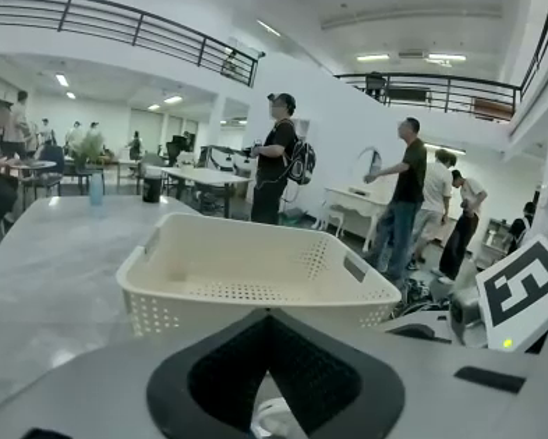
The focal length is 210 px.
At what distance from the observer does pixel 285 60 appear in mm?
3801

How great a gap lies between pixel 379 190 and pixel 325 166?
1.005 metres

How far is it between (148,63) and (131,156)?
6.744 feet

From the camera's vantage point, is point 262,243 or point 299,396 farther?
point 262,243

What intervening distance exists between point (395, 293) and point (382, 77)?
18.188 ft

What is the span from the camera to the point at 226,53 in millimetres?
3916

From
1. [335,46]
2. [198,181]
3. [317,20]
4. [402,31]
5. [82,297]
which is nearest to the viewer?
[82,297]

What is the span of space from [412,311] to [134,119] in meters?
6.158

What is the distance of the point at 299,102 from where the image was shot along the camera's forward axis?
3.707 m

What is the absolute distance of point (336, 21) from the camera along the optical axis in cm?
426.7

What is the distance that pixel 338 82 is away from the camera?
3296 millimetres

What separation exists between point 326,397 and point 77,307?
0.405 meters

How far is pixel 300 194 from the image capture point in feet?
12.750

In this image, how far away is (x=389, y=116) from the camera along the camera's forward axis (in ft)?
9.773

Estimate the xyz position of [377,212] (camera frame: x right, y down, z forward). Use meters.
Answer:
(1.528, -0.093, 2.968)

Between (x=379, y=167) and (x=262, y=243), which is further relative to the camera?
(x=379, y=167)

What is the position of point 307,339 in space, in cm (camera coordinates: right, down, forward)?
(1.3, 4.6, 7.6)

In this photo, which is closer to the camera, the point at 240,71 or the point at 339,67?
the point at 240,71

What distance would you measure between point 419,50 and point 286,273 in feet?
23.769

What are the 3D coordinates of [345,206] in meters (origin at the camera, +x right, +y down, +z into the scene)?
(1.118, -0.191, 3.234)

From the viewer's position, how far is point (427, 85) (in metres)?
3.519

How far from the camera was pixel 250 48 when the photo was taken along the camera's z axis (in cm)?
421.5

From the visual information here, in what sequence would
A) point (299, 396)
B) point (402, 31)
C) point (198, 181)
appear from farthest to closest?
point (402, 31) → point (198, 181) → point (299, 396)
